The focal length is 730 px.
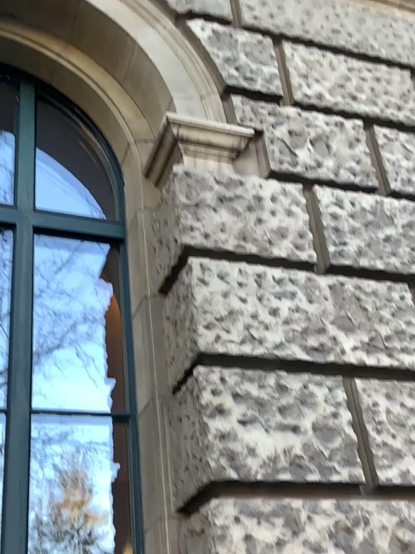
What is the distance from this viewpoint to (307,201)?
3.51 m

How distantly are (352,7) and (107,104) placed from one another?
1.75m

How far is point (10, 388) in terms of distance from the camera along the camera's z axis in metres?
3.09

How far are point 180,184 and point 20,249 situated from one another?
2.73 feet

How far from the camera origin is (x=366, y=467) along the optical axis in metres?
2.79

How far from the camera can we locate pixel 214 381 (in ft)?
9.00

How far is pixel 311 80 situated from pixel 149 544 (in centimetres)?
257

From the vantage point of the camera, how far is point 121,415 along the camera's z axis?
10.7 feet

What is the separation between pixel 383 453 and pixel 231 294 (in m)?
0.87

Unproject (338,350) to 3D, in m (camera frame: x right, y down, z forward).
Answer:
(0.55, 0.30, 3.05)

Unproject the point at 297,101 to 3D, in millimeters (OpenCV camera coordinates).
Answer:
(472, -918, 3921)

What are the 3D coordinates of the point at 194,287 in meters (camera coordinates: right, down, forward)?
(-0.06, 0.04, 2.99)

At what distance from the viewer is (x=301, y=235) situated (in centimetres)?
335

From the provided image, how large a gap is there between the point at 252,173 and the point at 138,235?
0.61m

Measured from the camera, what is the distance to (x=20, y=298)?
334 centimetres

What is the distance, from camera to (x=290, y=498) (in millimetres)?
2596

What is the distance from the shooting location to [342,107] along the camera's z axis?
13.2ft

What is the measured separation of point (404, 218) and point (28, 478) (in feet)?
7.08
